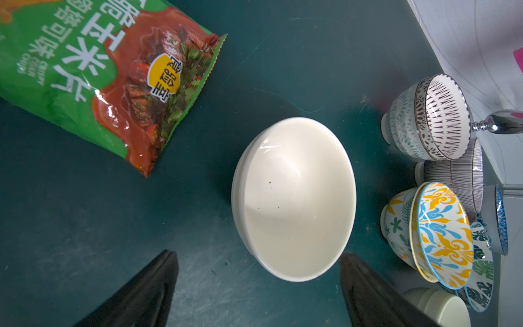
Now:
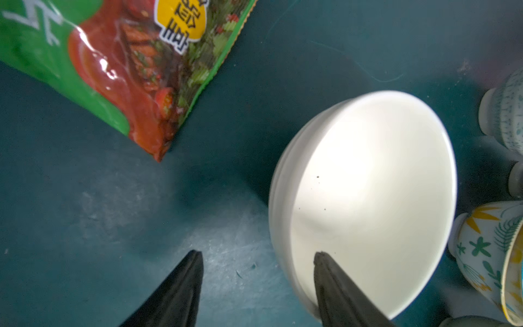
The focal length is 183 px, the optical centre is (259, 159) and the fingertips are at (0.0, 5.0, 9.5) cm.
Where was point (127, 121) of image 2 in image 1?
[125, 147]
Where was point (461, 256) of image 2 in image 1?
[388, 236]
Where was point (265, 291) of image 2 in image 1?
[237, 285]
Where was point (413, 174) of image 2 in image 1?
[332, 172]
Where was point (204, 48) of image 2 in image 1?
[179, 97]
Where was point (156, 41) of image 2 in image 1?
[148, 95]
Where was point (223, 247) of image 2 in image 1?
[199, 248]
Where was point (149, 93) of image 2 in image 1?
[143, 127]
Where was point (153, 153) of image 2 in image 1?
[143, 170]
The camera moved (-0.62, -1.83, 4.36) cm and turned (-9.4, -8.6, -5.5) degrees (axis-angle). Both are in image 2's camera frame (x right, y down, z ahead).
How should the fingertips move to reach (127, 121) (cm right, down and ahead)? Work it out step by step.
Same point in image 1: (125, 147)
Lens distortion: small
Without the rotation = (125, 147) rotated by (9.4, 8.6, 5.5) degrees = (163, 108)
Parallax in x = 163 − 127 = 36 px
Pixels from centre = 163 − 259 = -96 px
Depth = (focal length × move right − pixels from centre × move ahead) ÷ parallax = (183 × (-0.62) − (-96) × 4.36) ÷ 36 = (-113.46 − (-418.56)) ÷ 36 = 305.1 ÷ 36 = 8.5 cm
Right of the camera = (x − centre x) × depth ÷ focal length = (127 − 259) × 8.5 ÷ 183 = -6.1 cm
Down from the camera = (y − centre y) × depth ÷ focal length = (121 − 159) × 8.5 ÷ 183 = -1.8 cm
From the fingertips = (right, down, depth) − fingertips = (-6.1, -1.8, 8.5) − (0.0, 5.0, 9.5) = (-6.1, -6.8, -1.0) cm
If I closed now, would that point be between the fingertips? no
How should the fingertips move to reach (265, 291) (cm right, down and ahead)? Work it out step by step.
Same point in image 1: (237, 285)
Lens distortion: small
Without the rotation = (237, 285) rotated by (9.4, 8.6, 5.5) degrees = (256, 243)
Parallax in y = 243 − 291 = -48 px
Pixels from centre = 243 − 159 = 84 px
Depth = (focal length × move down − pixels from centre × move ahead) ÷ parallax = (183 × (-1.83) − 84 × 4.36) ÷ (-48) = (-334.89 − 366.24) ÷ (-48) = -701.13 ÷ (-48) = 14.6 cm
Right of the camera ≈ 0.5 cm
Down from the camera ≈ 9.8 cm
From the fingertips = (right, down, depth) − fingertips = (0.5, 9.8, 14.6) − (0.0, 5.0, 9.5) = (0.5, 4.8, 5.1) cm
If I closed now, would that point be between the fingertips? no
